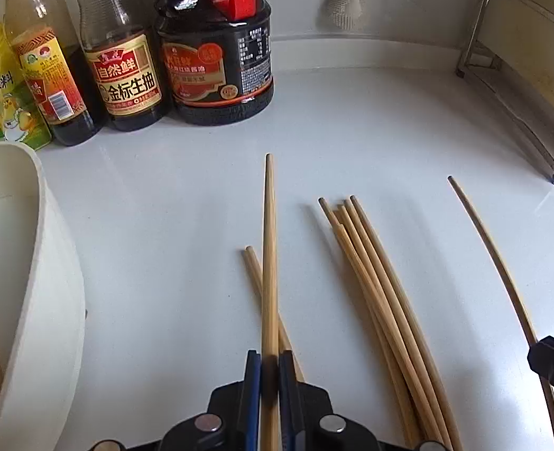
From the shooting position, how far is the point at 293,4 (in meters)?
0.30

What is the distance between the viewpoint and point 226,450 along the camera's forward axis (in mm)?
63

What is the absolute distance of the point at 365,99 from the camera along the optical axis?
1.057 feet

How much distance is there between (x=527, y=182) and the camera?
0.26 m

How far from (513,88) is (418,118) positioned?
20.8 centimetres

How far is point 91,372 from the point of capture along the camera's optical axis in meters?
0.16

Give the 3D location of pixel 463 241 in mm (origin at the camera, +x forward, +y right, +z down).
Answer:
(218, 142, 7)

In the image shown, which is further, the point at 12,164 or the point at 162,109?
the point at 162,109

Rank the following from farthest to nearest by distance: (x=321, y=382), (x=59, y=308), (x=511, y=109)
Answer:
(x=511, y=109), (x=321, y=382), (x=59, y=308)

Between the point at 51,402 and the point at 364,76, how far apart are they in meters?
0.42

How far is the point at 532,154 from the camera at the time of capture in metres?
0.29

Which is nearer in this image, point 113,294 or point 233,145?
point 113,294

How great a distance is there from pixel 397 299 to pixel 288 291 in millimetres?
68

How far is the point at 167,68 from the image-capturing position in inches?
10.21

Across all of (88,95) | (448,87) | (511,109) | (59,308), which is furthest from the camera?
(448,87)

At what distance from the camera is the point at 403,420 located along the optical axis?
14.7cm

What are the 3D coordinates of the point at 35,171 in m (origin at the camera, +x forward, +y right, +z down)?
(0.164, -0.153, -0.042)

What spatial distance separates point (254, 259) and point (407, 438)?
0.14 meters

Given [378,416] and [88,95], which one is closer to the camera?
[378,416]

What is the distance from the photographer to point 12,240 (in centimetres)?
19.5

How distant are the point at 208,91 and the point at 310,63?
0.16 metres

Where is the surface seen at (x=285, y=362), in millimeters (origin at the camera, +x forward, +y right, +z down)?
(105, 3, 47)

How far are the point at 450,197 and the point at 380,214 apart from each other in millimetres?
72
